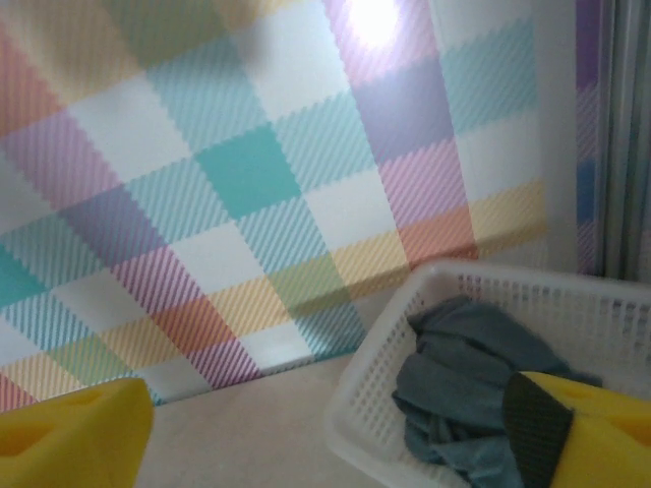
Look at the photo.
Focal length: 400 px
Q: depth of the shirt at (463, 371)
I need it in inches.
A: Maybe 15.6 in.
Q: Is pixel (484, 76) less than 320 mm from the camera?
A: Nope
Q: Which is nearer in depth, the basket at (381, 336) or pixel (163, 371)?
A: The basket at (381, 336), by the look of it.
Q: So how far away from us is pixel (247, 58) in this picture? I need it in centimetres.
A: About 38.0 cm.
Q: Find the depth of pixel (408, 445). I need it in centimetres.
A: That's 42.9 cm.
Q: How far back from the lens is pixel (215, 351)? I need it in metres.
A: Pixel (215, 351) sits about 0.592 m away.
